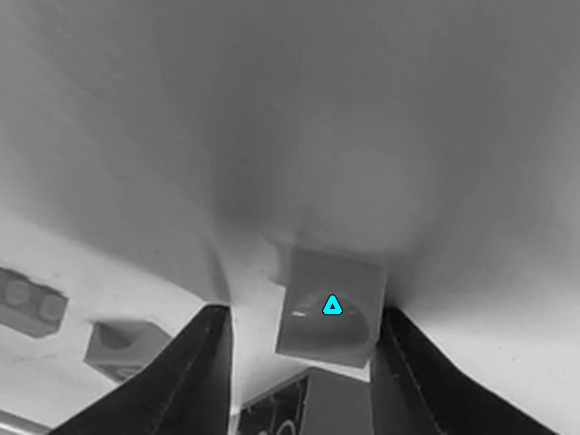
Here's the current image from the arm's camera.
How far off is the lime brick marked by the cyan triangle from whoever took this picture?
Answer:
12.9 cm.
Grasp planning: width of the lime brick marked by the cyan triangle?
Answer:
1.6 cm.
